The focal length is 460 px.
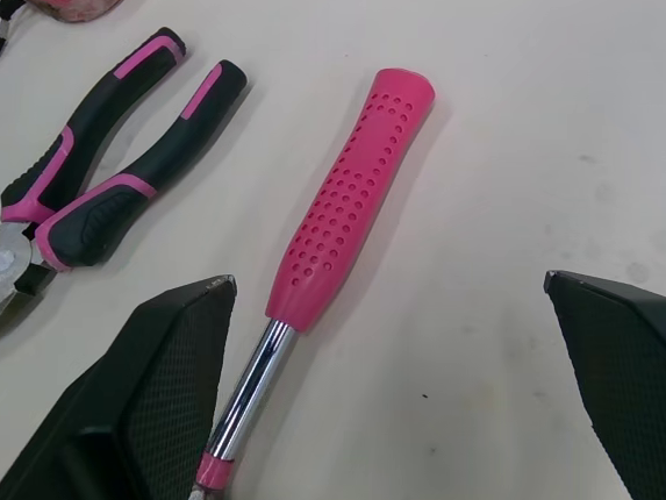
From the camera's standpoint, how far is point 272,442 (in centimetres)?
14.1

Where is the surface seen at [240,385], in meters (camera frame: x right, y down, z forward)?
(-0.029, 0.042, 0.144)

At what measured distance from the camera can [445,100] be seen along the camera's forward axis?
0.566 feet

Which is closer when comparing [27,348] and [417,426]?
[417,426]

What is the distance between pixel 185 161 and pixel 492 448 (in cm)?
14.4

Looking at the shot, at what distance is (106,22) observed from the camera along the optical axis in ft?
0.735

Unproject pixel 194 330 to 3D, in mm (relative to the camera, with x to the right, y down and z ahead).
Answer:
(-23, 14, 79)

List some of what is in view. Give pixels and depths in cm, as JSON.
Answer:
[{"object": "hammer", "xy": [334, 219], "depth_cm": 14.9}]

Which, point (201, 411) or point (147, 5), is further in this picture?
point (147, 5)

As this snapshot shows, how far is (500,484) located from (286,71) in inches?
6.64

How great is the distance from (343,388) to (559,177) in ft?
0.333

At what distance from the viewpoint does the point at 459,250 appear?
152mm

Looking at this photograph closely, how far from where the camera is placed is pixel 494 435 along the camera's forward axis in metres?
0.130

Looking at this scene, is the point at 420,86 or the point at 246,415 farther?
the point at 420,86

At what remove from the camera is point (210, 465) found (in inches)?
5.32

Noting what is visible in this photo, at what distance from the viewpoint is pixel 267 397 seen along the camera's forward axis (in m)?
0.146

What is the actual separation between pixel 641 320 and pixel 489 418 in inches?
2.93

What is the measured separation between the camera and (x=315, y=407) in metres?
0.143
